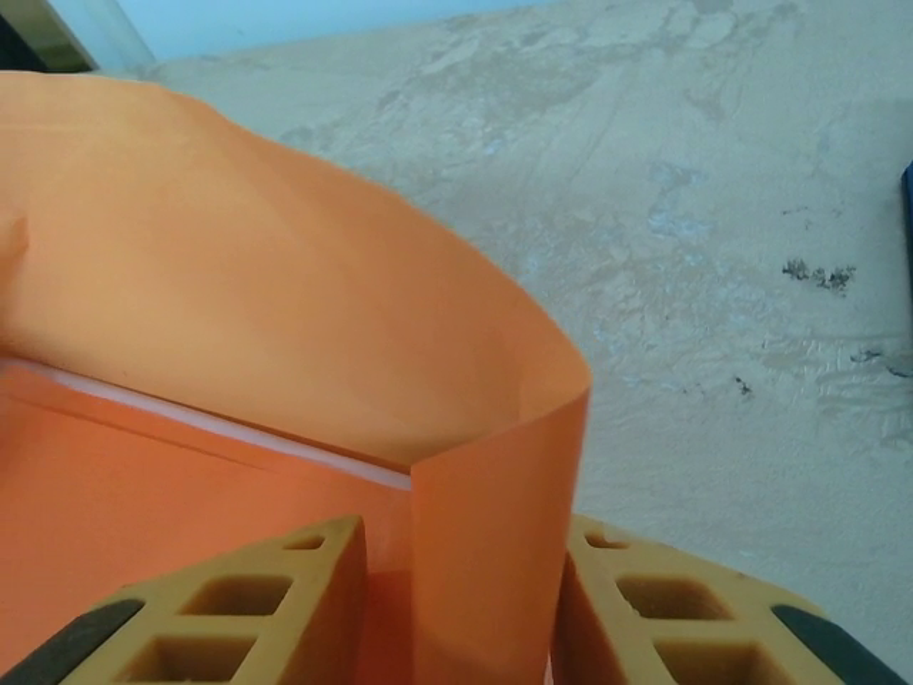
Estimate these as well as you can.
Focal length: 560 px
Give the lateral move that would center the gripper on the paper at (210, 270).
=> Left: 48 millimetres
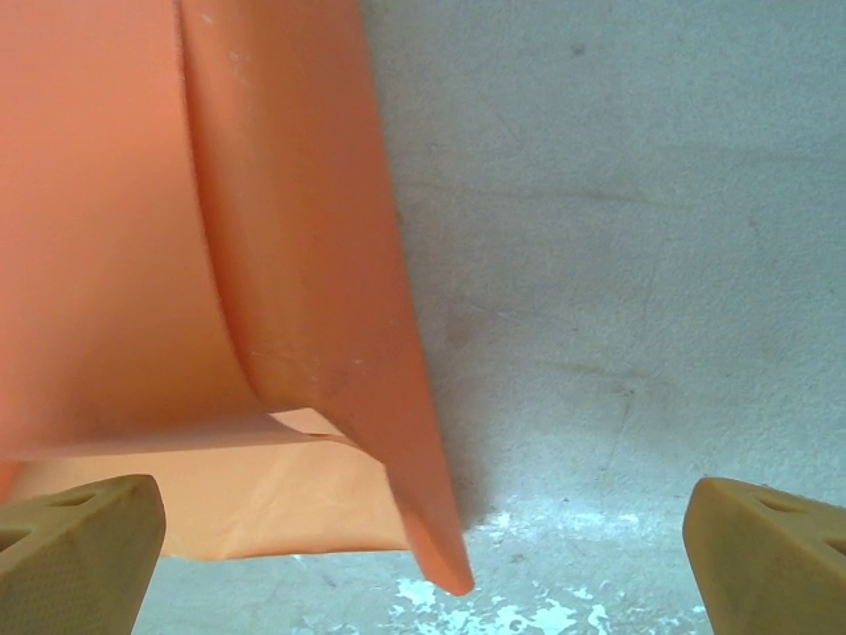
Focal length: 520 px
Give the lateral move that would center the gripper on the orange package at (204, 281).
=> Left: 35 millimetres
